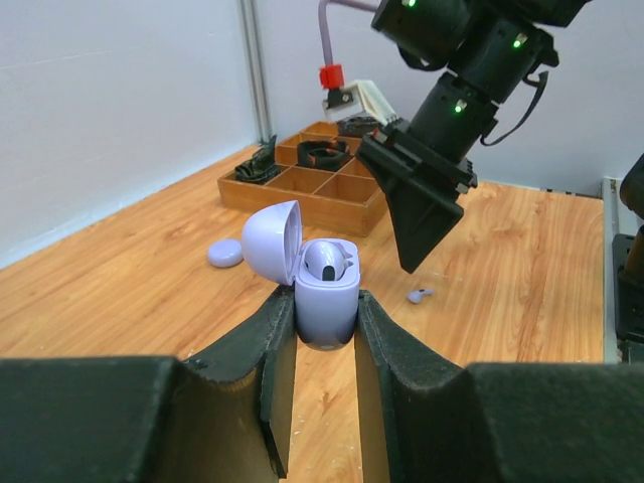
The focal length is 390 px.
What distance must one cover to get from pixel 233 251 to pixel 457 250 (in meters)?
0.292

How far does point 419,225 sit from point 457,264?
17.7 centimetres

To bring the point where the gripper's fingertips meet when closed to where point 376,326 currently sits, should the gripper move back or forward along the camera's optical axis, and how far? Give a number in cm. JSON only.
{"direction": "back", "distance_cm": 4.8}

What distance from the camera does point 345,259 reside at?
13.4 centimetres

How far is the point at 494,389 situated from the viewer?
0.107 ft

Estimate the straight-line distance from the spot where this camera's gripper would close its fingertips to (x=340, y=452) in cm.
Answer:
20.4

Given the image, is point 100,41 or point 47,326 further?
point 100,41

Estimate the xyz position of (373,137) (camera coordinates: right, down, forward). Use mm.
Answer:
(38, -90, 328)

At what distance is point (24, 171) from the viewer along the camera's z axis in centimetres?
56.1

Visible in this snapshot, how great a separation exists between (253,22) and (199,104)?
0.224 metres

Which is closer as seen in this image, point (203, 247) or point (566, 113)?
point (203, 247)

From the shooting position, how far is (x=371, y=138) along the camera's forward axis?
328mm

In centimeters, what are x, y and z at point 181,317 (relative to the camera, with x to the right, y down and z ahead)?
(-16.3, 8.0, 43.5)

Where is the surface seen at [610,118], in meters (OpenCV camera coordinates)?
(0.459, -0.206, 0.632)

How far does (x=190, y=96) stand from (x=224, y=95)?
0.096 m

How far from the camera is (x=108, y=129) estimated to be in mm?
652

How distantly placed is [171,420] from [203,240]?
0.558 metres

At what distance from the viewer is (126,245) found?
0.575 metres

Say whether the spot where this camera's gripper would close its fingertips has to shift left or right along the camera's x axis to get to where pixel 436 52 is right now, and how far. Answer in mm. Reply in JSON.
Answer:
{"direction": "right", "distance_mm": 82}

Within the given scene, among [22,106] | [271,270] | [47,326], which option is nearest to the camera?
[271,270]

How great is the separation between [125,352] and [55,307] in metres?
0.139

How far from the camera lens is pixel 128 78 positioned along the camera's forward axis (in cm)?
66.0

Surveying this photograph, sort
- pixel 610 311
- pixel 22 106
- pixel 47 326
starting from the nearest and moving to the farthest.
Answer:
1. pixel 610 311
2. pixel 47 326
3. pixel 22 106

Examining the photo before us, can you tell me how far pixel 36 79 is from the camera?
0.546 meters

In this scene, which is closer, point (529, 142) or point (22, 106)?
point (22, 106)

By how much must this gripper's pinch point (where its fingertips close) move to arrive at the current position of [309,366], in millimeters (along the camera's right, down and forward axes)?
(-17, 96, 219)

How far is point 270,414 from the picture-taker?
0.078 meters
